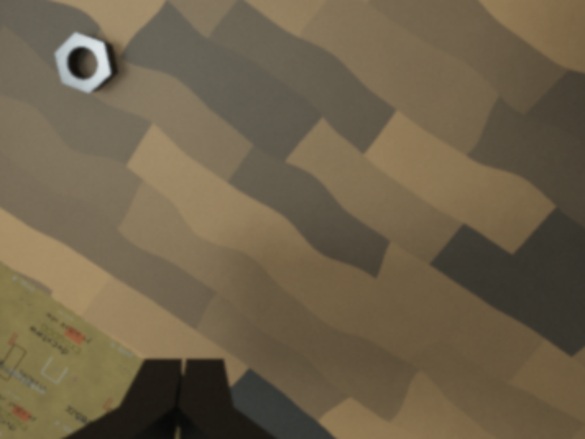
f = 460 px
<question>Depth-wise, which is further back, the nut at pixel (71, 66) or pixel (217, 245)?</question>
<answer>Pixel (217, 245).</answer>
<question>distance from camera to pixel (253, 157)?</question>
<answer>Roughly 151 millimeters.</answer>
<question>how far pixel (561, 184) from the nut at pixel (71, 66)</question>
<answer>Roughly 156 millimeters.</answer>
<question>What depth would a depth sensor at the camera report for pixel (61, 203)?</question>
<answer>Roughly 154 millimeters.</answer>
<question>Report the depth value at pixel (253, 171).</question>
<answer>Roughly 152 millimeters.</answer>
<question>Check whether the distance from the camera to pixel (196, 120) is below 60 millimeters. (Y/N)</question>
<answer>N.</answer>
